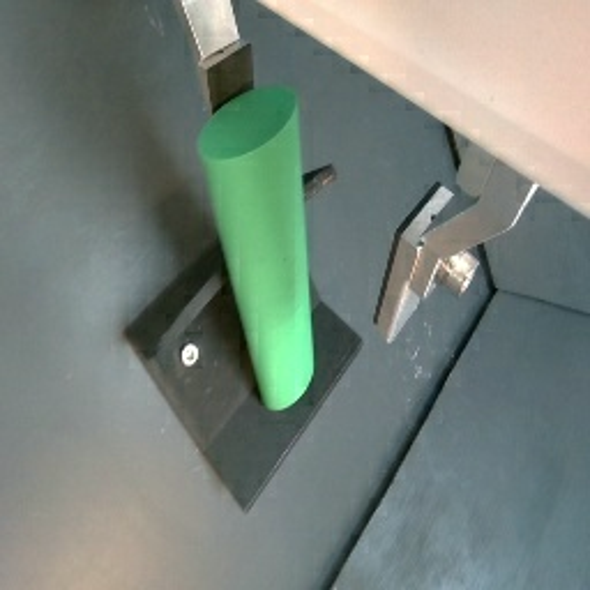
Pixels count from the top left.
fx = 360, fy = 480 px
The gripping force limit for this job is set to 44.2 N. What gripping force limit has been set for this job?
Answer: The gripping force limit is set to 44.2 N.
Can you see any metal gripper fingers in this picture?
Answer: Yes, metal fingers are visible.
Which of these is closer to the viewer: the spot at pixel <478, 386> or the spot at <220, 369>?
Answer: the spot at <220, 369>
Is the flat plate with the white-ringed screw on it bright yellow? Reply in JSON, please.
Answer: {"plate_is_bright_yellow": false, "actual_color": "black"}
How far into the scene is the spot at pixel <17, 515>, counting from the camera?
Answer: 7.3in
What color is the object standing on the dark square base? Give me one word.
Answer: Green
